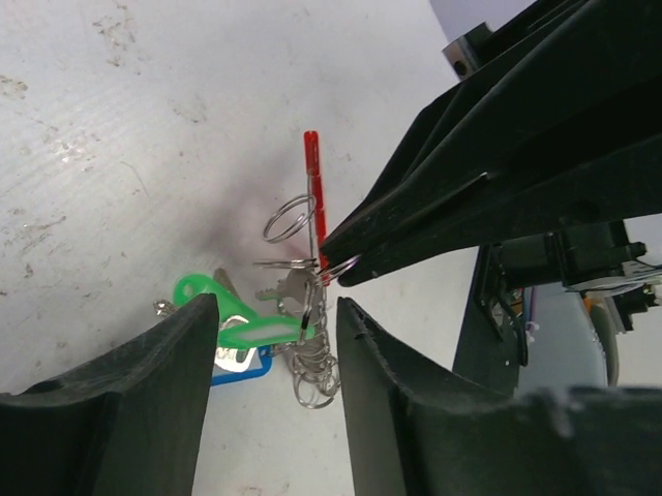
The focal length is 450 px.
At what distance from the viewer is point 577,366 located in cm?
78.5

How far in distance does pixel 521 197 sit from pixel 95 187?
16.2 centimetres

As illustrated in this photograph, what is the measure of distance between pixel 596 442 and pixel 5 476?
0.05 m

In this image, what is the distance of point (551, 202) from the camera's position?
0.13m

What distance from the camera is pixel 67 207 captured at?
0.17m

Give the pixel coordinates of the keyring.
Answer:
(263, 332)

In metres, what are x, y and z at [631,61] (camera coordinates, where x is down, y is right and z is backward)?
(-0.042, 0.067, -0.106)

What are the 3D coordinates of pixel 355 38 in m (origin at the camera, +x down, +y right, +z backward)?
(-0.191, 0.021, -0.414)

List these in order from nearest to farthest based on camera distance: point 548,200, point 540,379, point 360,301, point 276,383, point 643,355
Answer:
point 548,200
point 276,383
point 360,301
point 540,379
point 643,355

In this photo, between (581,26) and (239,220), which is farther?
(239,220)

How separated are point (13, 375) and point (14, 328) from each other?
16 millimetres

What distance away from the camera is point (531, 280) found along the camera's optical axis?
53.8 cm

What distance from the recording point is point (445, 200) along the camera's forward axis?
14.3cm

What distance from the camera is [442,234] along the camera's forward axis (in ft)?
0.47

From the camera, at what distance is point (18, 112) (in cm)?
16.3

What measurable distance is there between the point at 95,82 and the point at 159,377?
0.546 ft

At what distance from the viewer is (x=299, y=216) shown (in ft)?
0.94

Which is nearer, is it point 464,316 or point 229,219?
point 229,219
